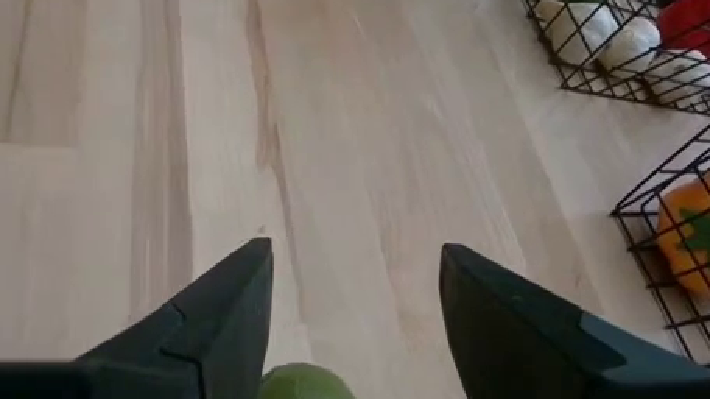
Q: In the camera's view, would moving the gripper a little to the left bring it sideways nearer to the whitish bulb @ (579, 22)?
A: no
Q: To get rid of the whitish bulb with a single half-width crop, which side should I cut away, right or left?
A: right
